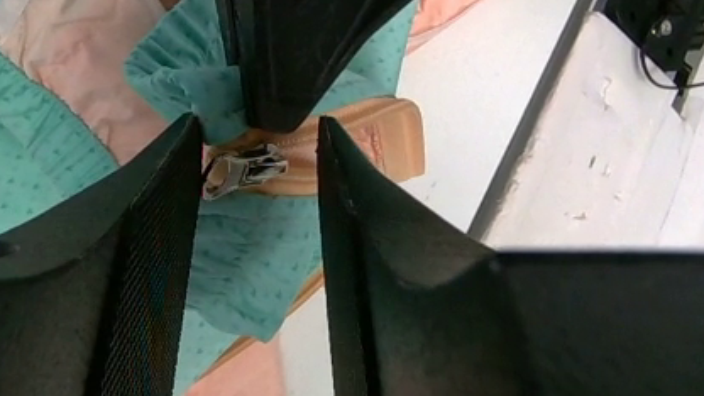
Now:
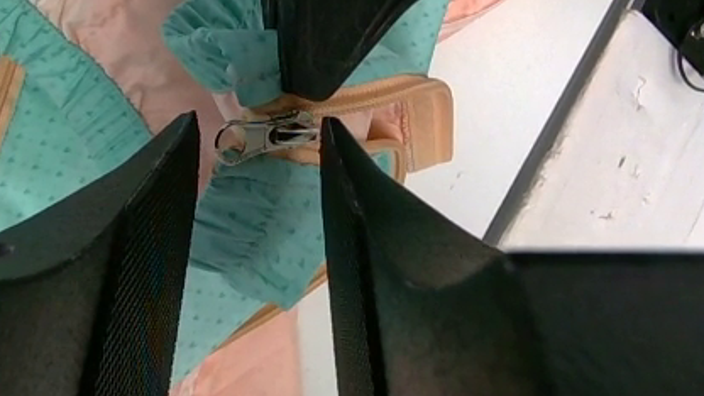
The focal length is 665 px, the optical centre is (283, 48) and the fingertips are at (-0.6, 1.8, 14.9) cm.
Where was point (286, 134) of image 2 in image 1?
[256, 168]
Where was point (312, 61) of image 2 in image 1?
[276, 95]
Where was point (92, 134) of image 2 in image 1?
[60, 172]
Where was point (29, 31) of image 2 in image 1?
out of view
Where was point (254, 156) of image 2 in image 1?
[228, 192]
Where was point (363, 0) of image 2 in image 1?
[324, 33]
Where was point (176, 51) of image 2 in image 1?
[140, 90]
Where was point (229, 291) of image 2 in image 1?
[207, 325]
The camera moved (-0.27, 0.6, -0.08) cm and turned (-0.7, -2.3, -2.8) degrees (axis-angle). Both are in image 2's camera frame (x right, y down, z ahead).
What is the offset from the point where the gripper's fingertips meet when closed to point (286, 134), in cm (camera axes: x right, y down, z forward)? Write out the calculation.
Same point in image 1: (256, 168)
Lens distortion: small
Without the rotation = (256, 168) rotated by (0.7, 2.3, 2.8) degrees = (277, 159)
Disparity in y = 159 - 134 = 25 px
Pixels from centre = 159 - 48 = 111 px
Depth = (focal length · move down - pixels from centre · move ahead) / disparity = (665 · 0.6 - 111 · (-0.08)) / 25 = (399 - (-8.88)) / 25 = 407.88 / 25 = 16.3 cm
Right of the camera = (x - centre x) · depth / focal length = (286 - 283) · 16.3 / 665 = 0.1 cm
Down from the camera = (y - centre y) · depth / focal length = (134 - 48) · 16.3 / 665 = 2.1 cm
From the fingertips = (right, down, depth) - fingertips = (0.1, 2.1, 16.3) - (-0.6, 1.8, 14.9) = (0.7, 0.3, 1.4) cm
Between the fingers? maybe
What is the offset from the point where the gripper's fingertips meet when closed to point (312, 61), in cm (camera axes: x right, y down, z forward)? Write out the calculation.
Same point in image 1: (276, 95)
Lens distortion: small
Without the rotation = (276, 95) rotated by (0.7, 2.3, 2.8) degrees = (301, 87)
Disparity in y = 87 - 61 = 26 px
Pixels from centre = 87 - 48 = 39 px
Depth = (focal length · move down - pixels from centre · move ahead) / disparity = (665 · 0.6 - 39 · (-0.08)) / 26 = (399 - (-3.12)) / 26 = 402.12 / 26 = 15.5 cm
Right of the camera = (x - centre x) · depth / focal length = (312 - 283) · 15.5 / 665 = 0.7 cm
Down from the camera = (y - centre y) · depth / focal length = (61 - 48) · 15.5 / 665 = 0.3 cm
From the fingertips = (right, down, depth) - fingertips = (0.7, 0.3, 15.5) - (-0.6, 1.8, 14.9) = (1.3, -1.5, 0.6) cm
Between the fingers? no
